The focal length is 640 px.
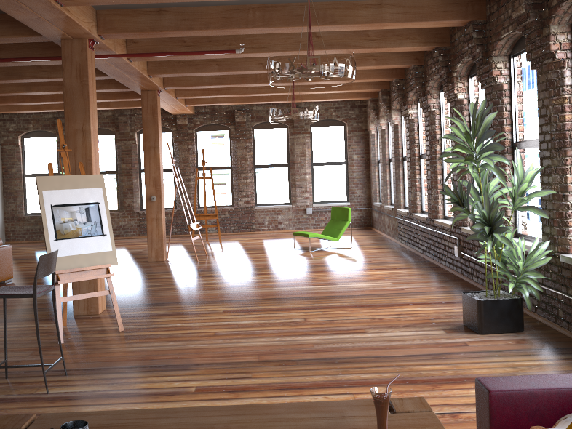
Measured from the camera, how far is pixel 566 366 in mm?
4798

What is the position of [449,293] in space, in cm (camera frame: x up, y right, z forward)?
(-93, 193, 770)

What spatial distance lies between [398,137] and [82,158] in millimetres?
7433

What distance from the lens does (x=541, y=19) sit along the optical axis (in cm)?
570

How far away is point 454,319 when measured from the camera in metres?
6.39

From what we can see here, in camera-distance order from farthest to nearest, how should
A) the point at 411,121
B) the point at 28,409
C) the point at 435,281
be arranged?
1. the point at 411,121
2. the point at 435,281
3. the point at 28,409

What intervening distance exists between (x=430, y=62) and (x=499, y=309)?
502 cm

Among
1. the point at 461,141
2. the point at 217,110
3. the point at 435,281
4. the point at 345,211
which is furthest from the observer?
the point at 217,110

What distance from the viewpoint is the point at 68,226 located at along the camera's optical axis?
20.6 ft

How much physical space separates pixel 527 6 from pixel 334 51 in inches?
71.6

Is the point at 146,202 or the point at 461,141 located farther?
the point at 146,202

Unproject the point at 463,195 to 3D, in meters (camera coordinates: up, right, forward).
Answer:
(0.18, 1.61, 5.87)

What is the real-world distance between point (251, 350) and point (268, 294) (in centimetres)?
252

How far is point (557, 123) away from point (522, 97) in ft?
4.04

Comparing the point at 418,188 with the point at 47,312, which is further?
the point at 418,188

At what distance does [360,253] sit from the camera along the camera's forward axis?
11.7m

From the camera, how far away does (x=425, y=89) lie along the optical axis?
1006cm

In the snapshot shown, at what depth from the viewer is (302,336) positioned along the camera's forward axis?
5961mm

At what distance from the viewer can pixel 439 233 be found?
9.68 metres

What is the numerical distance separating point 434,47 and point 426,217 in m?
3.05

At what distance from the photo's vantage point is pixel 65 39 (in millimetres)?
7037

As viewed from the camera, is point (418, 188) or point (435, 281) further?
point (418, 188)

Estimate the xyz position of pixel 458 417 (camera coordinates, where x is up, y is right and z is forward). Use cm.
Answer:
(-121, 103, 391)
